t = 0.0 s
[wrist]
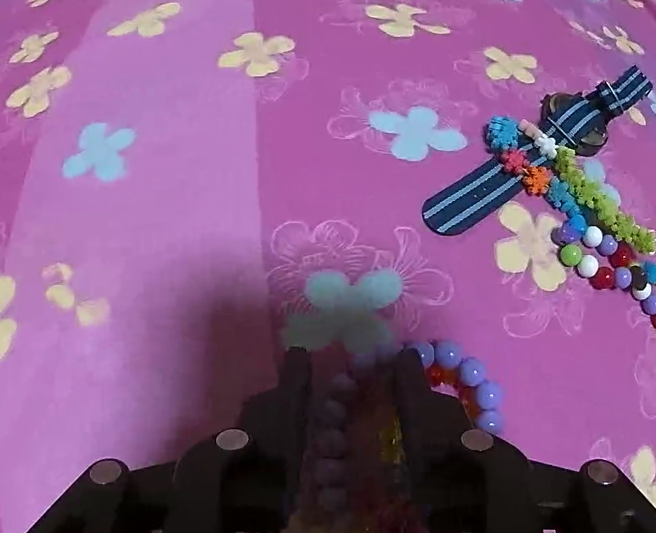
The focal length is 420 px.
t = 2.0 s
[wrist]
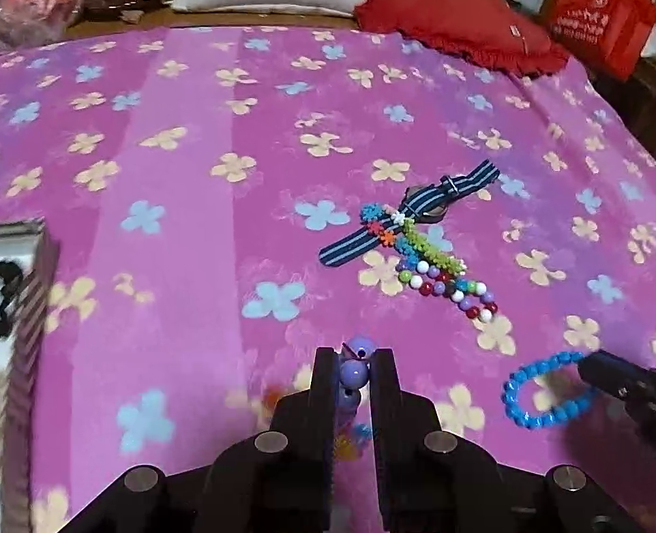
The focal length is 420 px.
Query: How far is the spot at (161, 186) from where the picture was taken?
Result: 343mm
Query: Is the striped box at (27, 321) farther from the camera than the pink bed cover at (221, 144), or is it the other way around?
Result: the pink bed cover
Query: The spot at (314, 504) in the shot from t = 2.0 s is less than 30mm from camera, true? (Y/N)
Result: N
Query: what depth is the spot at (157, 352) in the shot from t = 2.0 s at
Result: 253mm
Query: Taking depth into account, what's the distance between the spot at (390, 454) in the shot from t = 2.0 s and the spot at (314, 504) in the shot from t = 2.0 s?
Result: 19mm
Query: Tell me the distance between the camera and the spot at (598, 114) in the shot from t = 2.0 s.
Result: 619mm
